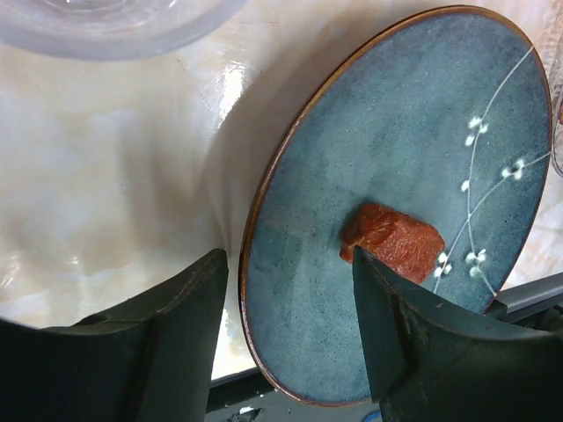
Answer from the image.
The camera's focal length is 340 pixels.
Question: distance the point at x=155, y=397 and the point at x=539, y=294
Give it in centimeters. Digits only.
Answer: 40.3

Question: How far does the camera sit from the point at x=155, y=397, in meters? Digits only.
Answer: 0.073

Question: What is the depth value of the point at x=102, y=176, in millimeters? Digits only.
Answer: 117

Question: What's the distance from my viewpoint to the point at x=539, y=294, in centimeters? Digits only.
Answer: 35.0

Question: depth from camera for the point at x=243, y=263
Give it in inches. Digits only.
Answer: 4.9

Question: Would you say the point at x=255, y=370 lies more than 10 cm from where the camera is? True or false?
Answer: true

